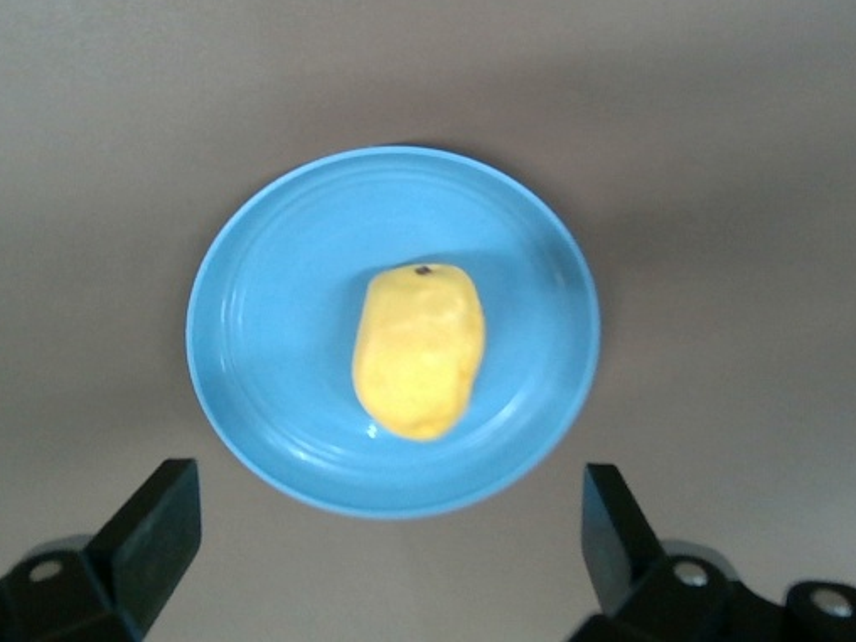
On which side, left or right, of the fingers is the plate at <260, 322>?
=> left
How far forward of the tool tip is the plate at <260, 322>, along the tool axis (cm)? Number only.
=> 16.1
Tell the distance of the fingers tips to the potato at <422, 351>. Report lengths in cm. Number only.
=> 12.5
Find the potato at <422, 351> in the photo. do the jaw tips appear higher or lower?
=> lower
